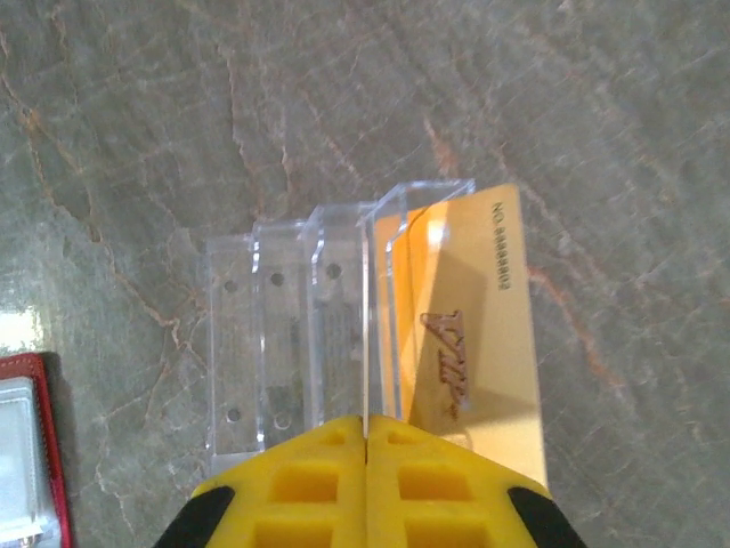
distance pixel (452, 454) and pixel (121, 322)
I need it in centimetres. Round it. Approximately 19 centimetres
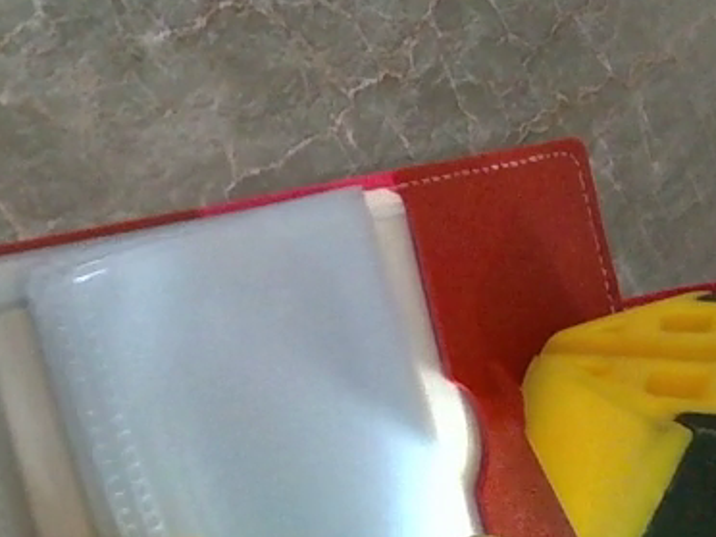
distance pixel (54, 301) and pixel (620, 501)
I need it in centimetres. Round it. Approximately 10 centimetres
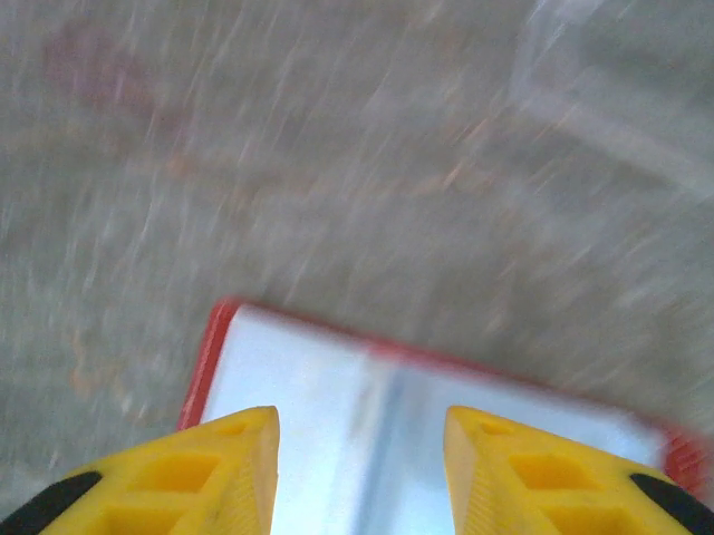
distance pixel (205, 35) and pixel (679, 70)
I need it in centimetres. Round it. Approximately 19 centimetres
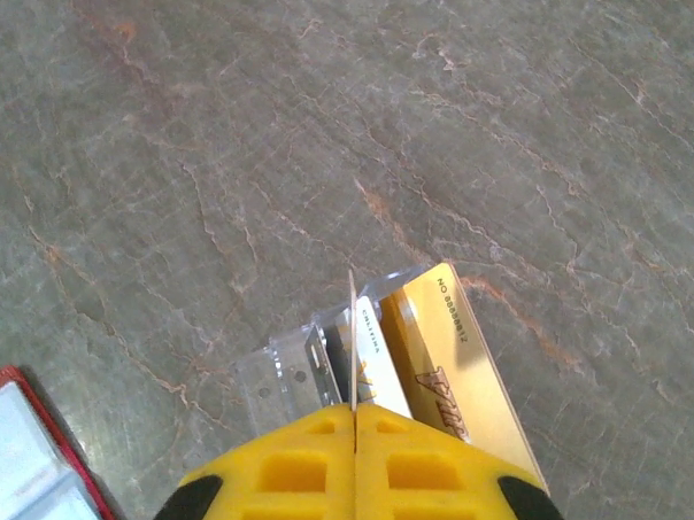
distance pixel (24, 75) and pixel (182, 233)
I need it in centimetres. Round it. Approximately 18 centimetres
